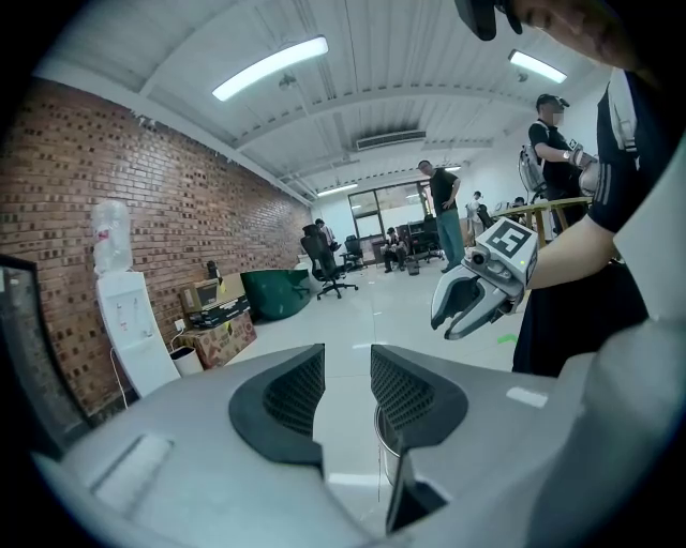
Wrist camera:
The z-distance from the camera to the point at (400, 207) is fifteen feet.
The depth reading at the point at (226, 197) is six feet.
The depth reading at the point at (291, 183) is eleven feet.
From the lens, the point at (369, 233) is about sixteen feet away.
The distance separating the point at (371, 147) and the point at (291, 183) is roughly seven feet.
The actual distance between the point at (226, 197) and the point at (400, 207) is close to fourteen feet.
